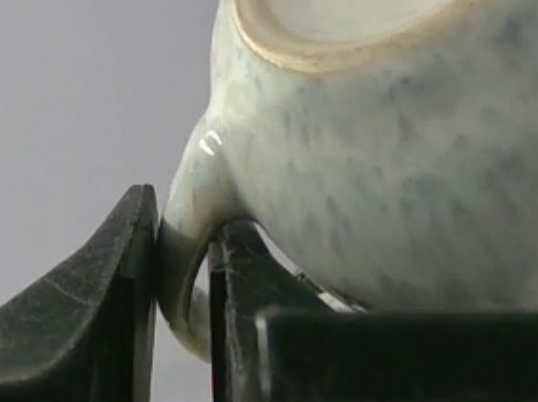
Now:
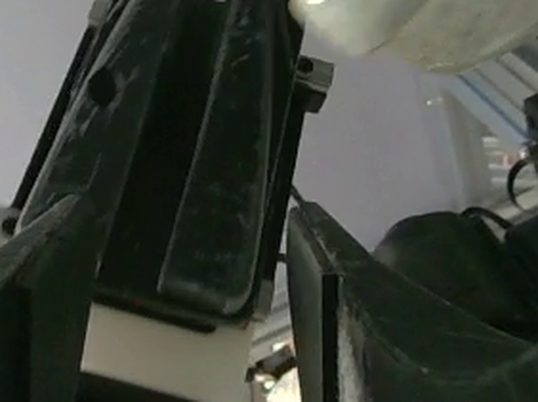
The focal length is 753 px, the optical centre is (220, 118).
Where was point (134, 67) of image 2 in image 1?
moved
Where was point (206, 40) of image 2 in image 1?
moved
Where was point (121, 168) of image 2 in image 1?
moved
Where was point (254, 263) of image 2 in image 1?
moved
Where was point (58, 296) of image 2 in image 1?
on the gripper
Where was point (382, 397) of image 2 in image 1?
on the gripper
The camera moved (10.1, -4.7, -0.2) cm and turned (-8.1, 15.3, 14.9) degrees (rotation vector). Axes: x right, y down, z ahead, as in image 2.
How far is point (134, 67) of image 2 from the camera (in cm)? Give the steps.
Match in image 1: it moved, so can't triangulate
Depth ≈ 18.3 cm
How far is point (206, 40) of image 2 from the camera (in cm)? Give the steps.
Match in image 1: it moved, so can't triangulate
Depth ≈ 21.9 cm
